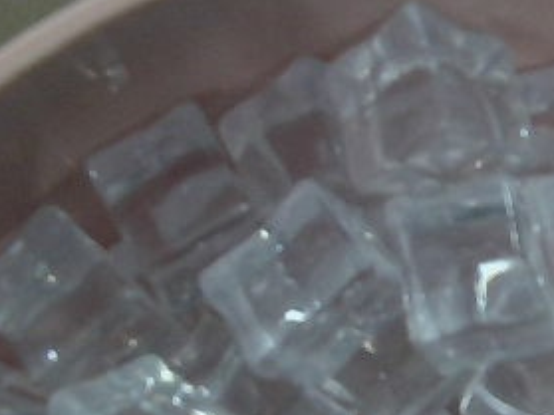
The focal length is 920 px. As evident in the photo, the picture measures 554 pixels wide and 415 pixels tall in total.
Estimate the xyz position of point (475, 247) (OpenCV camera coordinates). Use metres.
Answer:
(0.030, 0.006, 0.139)

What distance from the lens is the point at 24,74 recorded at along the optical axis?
0.339 ft

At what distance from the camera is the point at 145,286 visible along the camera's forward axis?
0.145 m

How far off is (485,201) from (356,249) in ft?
0.069

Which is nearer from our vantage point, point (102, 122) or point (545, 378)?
point (102, 122)

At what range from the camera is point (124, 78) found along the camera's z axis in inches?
4.64

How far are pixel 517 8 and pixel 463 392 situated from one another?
63 millimetres

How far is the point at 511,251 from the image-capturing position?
0.138 meters

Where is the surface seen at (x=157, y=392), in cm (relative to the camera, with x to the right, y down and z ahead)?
(-1.9, 2.9, 14.3)

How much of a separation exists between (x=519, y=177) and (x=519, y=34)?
0.071 ft

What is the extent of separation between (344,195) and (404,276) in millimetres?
16

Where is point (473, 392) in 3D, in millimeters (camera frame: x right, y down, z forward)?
(33, 31, 152)

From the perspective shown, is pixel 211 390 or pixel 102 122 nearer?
pixel 102 122

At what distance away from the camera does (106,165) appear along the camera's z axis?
0.138 metres

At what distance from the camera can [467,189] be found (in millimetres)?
138

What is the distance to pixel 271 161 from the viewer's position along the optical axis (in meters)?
0.145

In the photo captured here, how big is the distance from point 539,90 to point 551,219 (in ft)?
0.066

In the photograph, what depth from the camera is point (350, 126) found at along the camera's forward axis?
13.8 cm

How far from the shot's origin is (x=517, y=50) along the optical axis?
13.8 cm

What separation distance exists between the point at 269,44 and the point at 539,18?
39 mm
